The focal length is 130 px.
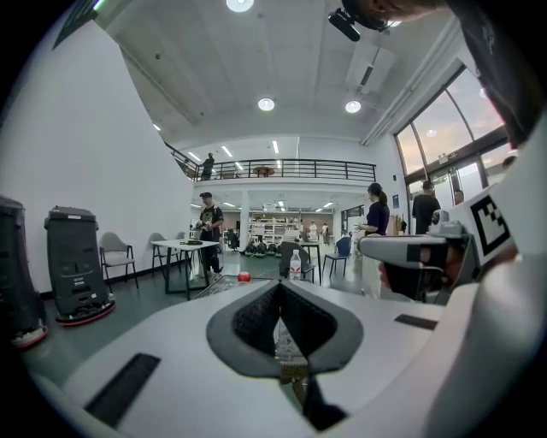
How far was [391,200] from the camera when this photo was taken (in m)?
3.556

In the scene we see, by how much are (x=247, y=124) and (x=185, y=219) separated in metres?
4.414

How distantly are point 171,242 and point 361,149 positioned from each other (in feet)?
22.124

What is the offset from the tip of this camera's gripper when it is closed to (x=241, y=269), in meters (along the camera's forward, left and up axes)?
(2.662, 0.779, -1.091)

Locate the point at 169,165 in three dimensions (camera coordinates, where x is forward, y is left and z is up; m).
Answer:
(2.162, 2.232, 1.127)

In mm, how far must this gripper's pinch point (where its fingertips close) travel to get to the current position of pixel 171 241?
1966

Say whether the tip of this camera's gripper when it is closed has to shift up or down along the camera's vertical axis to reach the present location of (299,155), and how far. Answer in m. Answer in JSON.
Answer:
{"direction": "up", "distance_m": 2.611}

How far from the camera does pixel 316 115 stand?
4179 mm

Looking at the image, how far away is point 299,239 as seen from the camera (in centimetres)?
261.3

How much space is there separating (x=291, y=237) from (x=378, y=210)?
6.097 feet

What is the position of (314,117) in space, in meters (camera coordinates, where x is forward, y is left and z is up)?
(4.216, -1.564, 4.007)

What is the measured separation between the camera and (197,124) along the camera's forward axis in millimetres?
4633

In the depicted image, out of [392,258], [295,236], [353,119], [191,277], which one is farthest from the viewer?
[353,119]

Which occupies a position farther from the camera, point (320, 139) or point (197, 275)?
point (320, 139)

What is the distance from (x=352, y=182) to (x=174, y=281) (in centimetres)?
555.1

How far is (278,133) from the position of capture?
4644 mm

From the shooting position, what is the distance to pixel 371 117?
11.738 ft

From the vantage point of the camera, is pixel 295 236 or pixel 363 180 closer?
pixel 295 236

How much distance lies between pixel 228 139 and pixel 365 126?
19.287ft

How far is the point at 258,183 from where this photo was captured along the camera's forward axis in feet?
14.756

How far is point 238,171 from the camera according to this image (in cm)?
512.6

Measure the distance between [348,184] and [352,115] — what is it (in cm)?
292.9

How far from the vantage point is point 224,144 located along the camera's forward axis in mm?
5907

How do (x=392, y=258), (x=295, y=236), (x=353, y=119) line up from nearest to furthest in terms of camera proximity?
1. (x=392, y=258)
2. (x=295, y=236)
3. (x=353, y=119)

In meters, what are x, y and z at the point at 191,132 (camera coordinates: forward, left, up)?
(4.785, 3.992, 4.109)

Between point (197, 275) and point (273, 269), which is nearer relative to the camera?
point (197, 275)

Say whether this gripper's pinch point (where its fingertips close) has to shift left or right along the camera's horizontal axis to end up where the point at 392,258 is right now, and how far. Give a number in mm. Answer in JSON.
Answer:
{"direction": "right", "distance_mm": 123}
